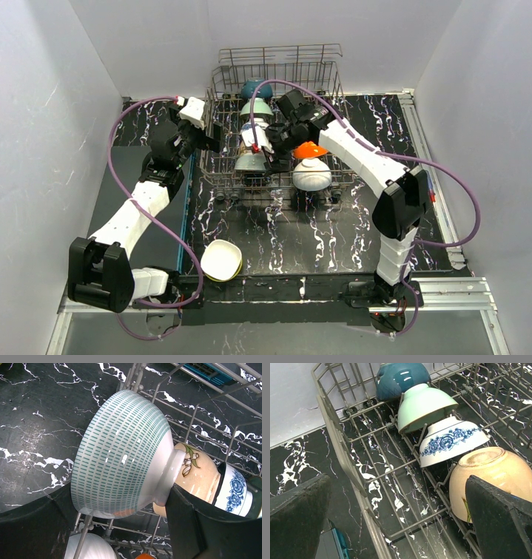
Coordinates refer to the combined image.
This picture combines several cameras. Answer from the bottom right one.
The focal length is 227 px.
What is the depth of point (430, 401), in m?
0.375
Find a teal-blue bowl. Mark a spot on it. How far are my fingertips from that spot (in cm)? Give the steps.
Where the fingertips would meet: at (397, 479), depth ≈ 14.9 cm
Teal-blue bowl: at (401, 376), depth ≈ 44.0 cm
Ahead = object depth − fingertip depth = 44.0 − 14.9 = 29.1 cm
Right of the fingertips ≈ 0.3 cm
Down from the fingertips ≈ -16.6 cm
Straight-line distance = √(ahead² + right² + down²) = √(29.1² + 0.3² + (-16.6)²) = 33.5 cm
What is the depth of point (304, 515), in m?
0.109
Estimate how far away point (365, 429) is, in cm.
51.0
